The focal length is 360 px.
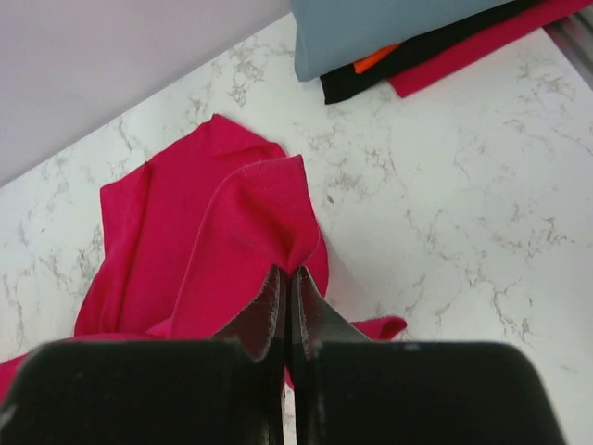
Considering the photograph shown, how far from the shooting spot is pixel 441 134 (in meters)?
0.394

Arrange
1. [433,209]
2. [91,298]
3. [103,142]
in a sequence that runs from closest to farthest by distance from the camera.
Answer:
1. [433,209]
2. [91,298]
3. [103,142]

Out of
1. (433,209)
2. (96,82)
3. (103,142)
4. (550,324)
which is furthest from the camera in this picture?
(103,142)

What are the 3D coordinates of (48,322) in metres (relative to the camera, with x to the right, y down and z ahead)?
(-0.390, 0.157, 0.568)

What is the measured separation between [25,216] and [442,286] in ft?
2.502

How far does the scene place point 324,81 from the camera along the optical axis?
46.9 cm

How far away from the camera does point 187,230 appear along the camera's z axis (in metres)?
0.503

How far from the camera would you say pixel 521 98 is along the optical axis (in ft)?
1.216

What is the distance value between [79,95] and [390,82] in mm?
538

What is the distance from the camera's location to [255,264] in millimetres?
158

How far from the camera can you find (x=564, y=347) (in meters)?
0.289

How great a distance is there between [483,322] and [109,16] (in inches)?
24.74

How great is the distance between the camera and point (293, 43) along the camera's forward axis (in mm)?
543

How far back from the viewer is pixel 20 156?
72.6cm

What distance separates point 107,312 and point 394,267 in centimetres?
39.3

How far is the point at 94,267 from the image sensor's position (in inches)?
22.21

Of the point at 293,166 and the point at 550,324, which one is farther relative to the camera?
the point at 550,324

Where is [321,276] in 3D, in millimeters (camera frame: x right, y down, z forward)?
(29, 57, 389)

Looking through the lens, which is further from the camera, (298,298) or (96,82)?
(96,82)

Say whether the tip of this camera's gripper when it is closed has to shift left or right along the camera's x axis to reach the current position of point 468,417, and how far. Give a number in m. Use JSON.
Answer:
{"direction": "right", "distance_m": 0.016}

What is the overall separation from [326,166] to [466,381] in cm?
42.0

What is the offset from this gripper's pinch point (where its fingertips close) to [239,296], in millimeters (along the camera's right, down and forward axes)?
(-24, 13, 18)

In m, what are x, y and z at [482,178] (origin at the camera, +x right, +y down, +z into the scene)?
(0.188, -0.045, 0.360)

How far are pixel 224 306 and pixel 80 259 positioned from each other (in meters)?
0.525

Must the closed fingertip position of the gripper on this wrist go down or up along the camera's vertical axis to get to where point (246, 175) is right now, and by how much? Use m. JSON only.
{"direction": "up", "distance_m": 0.040}

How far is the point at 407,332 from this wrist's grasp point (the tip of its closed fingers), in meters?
0.236

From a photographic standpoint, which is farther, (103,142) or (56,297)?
(103,142)
